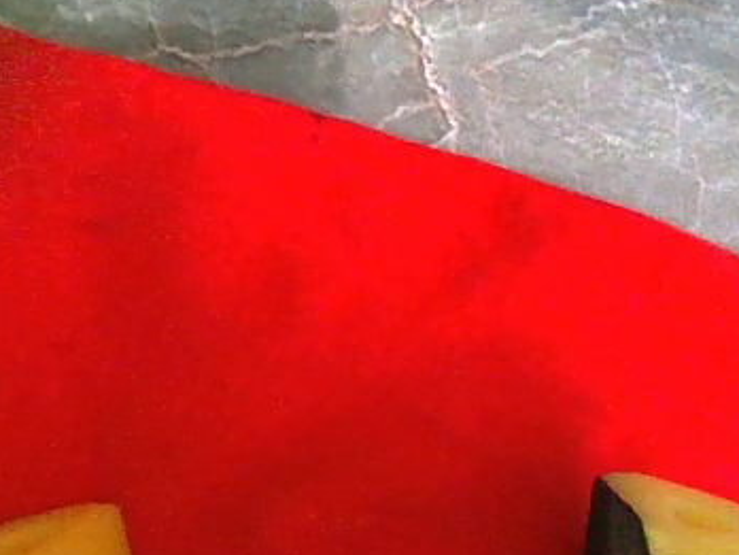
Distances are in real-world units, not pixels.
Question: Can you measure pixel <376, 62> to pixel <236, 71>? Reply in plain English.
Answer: roughly 0.015 metres

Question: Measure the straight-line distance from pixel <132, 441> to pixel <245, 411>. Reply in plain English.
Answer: My estimate is 0.012 metres.

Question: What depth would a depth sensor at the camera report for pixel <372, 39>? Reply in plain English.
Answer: That's 0.090 metres.

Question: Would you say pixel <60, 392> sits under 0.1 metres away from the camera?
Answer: yes

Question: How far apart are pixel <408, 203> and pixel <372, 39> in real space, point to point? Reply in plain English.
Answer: It's about 0.018 metres.

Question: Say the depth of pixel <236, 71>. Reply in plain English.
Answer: 0.088 metres from the camera.

